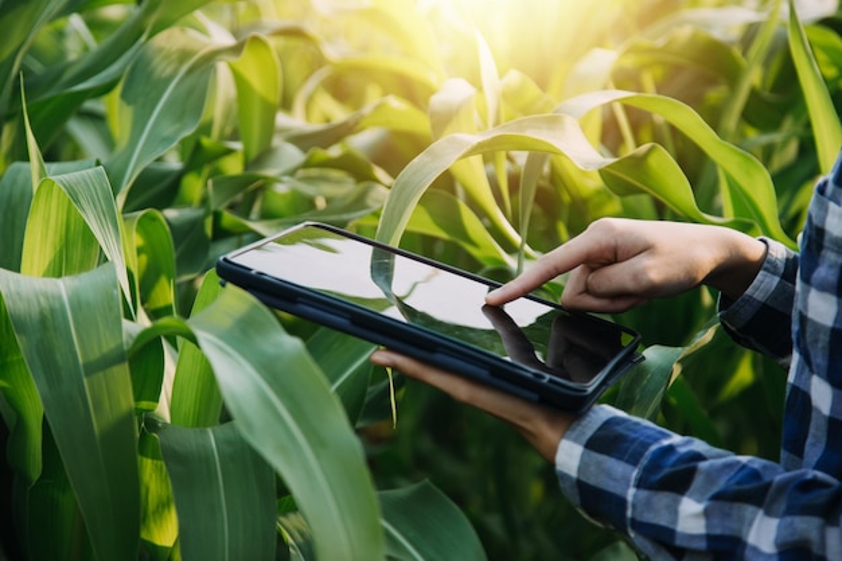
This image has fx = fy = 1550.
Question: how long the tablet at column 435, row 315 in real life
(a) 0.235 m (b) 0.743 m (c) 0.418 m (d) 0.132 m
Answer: (a) 0.235 m

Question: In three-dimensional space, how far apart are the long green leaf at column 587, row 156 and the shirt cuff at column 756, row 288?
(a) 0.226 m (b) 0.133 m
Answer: (b) 0.133 m

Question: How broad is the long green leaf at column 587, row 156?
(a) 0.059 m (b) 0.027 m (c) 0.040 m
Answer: (a) 0.059 m

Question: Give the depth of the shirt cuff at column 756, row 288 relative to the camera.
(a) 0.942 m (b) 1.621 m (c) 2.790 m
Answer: (a) 0.942 m

